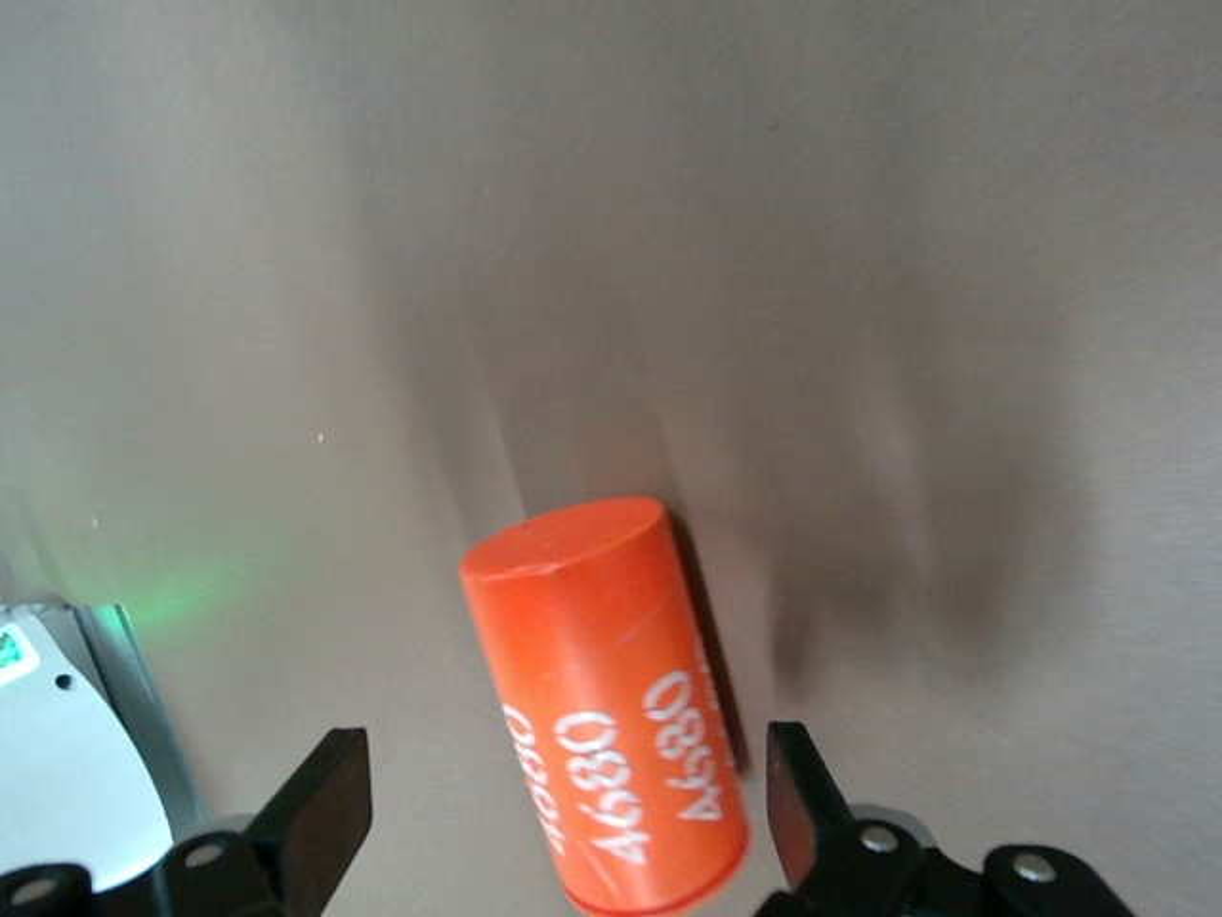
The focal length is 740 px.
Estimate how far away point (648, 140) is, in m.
0.14
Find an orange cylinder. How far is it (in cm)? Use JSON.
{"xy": [606, 734], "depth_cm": 13.6}
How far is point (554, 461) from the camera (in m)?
0.18
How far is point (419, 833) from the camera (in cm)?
26.9
